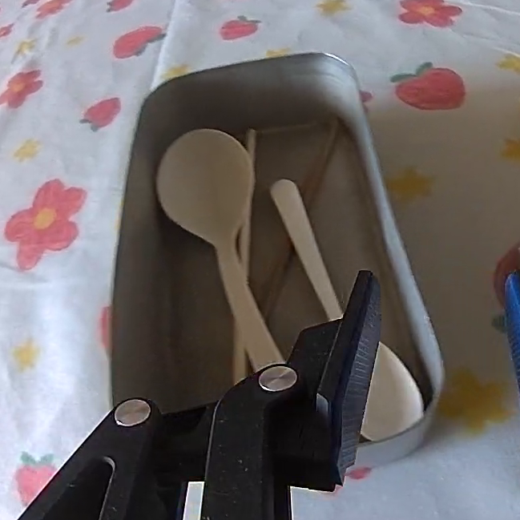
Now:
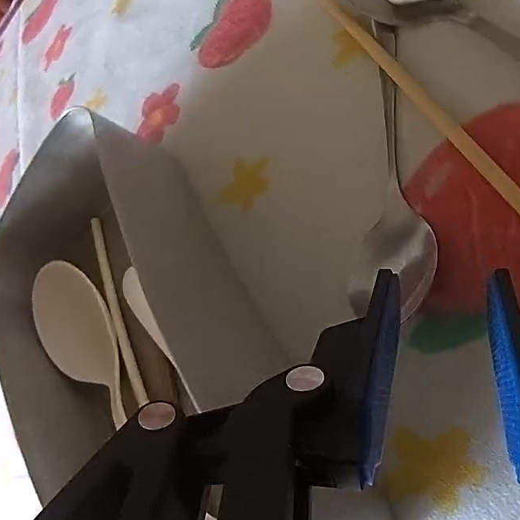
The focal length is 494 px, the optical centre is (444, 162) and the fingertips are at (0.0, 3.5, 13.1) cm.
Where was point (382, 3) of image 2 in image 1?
out of view
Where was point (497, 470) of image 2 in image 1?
[516, 417]
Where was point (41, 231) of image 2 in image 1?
[216, 106]
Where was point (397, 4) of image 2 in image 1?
out of view
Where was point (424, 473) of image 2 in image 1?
[464, 404]
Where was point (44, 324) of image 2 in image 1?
[170, 169]
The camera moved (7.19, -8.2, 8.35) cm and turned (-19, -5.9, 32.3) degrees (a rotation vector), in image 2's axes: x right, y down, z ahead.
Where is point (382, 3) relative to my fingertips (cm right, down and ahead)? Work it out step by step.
Same point in image 1: out of view, so can't triangulate
Estimated depth ≈ 18.2 cm
Right of the camera ≈ -2.4 cm
Down from the camera ≈ -6.1 cm
Offset = (right, down, depth) - fingertips = (-2.4, -6.1, 18.2) - (0.0, 3.5, 13.1) = (-2.4, -9.6, 5.1) cm
Is that point where the fingertips would close? no
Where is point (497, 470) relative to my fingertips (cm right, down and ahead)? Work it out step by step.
Same point in image 1: (516, 417)
Lens distortion: noticeable, but triangulation still works here
With the camera's turn undone = (516, 417) rotated by (19, 5.9, -32.3) degrees = (634, 162)
Parallax in y = 162 - 470 = -308 px
Pixels from centre = 162 - 162 = 0 px
Depth = (focal length × move down - pixels from centre × move ahead) / parallax = (494 × (-8.2) - 0 × 8.35) / (-308) = (-4050.8 - 0) / (-308) = -4050.8 / (-308) = 13.2 cm
Right of the camera ≈ 1.6 cm
Down from the camera ≈ 9.7 cm
Offset = (right, down, depth) - fingertips = (1.6, 9.7, 13.2) - (0.0, 3.5, 13.1) = (1.6, 6.2, 0.1) cm
Is that point where the fingertips would close? no
